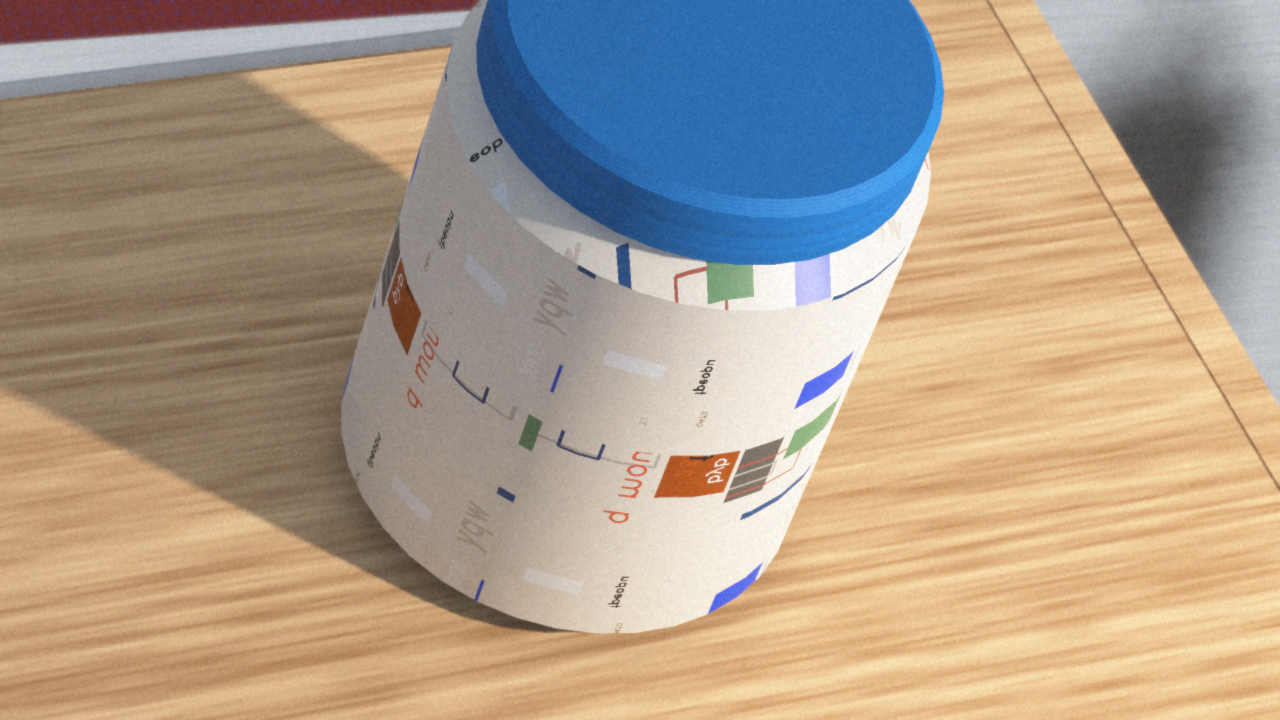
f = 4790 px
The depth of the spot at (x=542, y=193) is 0.744 metres.
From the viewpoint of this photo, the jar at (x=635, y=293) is 0.742 metres away.
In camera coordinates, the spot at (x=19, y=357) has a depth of 0.819 metres.
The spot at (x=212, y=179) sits 0.858 metres from the camera.
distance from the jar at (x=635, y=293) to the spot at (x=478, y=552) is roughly 0.071 metres
